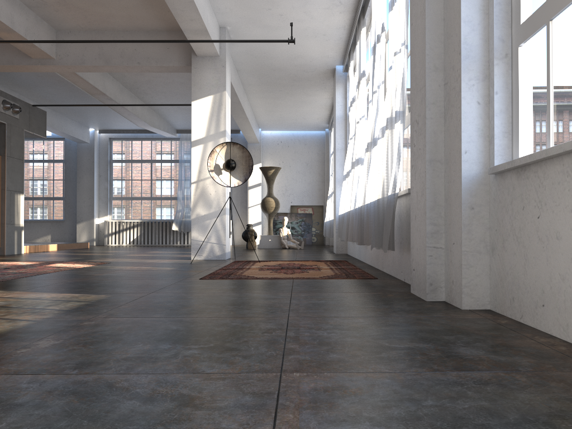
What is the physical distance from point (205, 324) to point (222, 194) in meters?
6.01

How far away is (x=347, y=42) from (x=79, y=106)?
853cm

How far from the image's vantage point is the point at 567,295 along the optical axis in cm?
217

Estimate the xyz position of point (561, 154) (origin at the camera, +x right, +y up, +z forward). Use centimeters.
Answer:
(112, 31, 219)

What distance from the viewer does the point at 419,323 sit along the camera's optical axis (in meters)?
2.60

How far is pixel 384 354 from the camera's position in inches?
76.6

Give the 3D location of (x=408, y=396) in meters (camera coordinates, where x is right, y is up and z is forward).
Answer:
(0.30, -0.50, 1.45)

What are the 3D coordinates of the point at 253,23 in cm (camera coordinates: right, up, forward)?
(-90, 339, 831)

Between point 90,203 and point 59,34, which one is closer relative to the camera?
point 59,34

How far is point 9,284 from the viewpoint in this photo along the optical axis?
4.57 m

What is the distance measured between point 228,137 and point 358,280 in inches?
190

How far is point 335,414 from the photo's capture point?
1.31 meters

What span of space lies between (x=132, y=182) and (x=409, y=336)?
16.5 meters

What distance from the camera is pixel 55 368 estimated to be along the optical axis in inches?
68.7

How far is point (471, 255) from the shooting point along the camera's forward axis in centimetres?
305

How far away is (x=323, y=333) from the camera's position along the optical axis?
235cm

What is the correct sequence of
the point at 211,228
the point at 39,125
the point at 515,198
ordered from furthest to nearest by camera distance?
the point at 39,125 → the point at 211,228 → the point at 515,198

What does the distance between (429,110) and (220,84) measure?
5.75 metres

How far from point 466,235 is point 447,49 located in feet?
4.25

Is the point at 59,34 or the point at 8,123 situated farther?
the point at 8,123

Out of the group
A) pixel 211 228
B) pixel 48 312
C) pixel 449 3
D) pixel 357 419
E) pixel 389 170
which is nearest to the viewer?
pixel 357 419

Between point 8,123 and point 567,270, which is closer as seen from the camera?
point 567,270

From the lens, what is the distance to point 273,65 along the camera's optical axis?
409 inches
